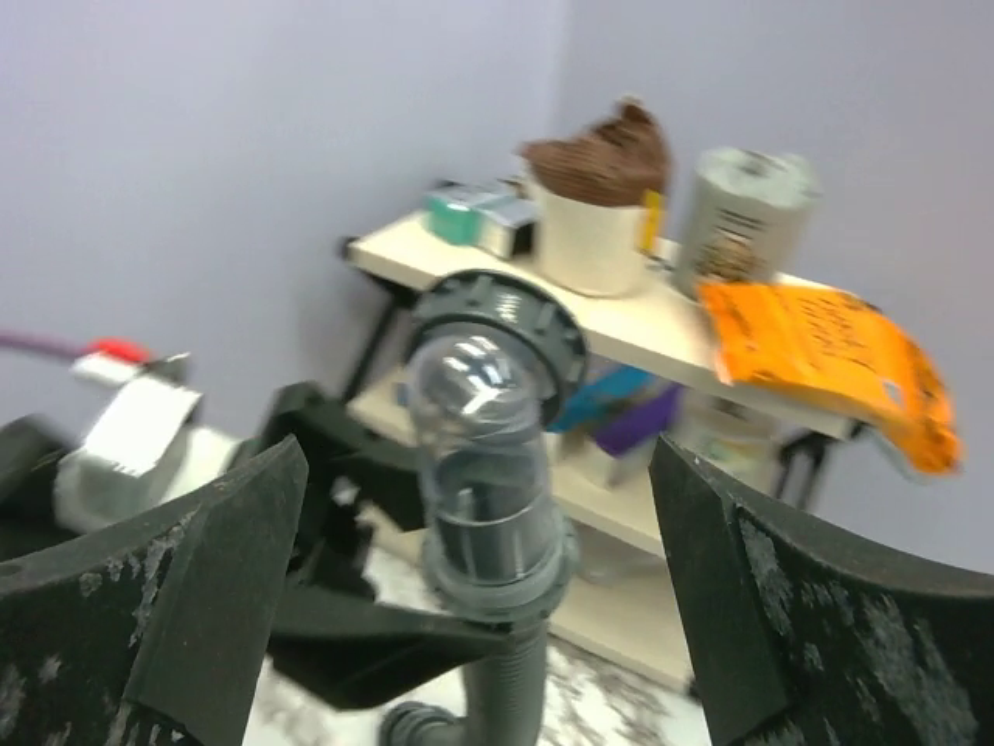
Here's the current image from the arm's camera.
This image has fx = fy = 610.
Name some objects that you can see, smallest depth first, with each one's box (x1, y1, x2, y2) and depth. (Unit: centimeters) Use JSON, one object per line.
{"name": "orange plastic bag", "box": [699, 283, 961, 474], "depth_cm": 47.6}
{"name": "brown plastic bag", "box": [522, 101, 673, 207], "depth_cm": 51.0}
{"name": "gray cylindrical container", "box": [673, 148, 820, 298], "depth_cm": 52.8}
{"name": "white shelf", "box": [349, 213, 851, 438], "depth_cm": 53.2}
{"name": "white bucket", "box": [530, 182, 648, 297], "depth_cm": 54.2}
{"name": "teal box", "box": [426, 183, 514, 246], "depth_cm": 60.9}
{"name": "clear plastic container", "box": [673, 390, 777, 493], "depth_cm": 60.9}
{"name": "white shelf", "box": [349, 370, 665, 556], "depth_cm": 62.8}
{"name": "white shelf", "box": [363, 510, 691, 692], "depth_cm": 75.4}

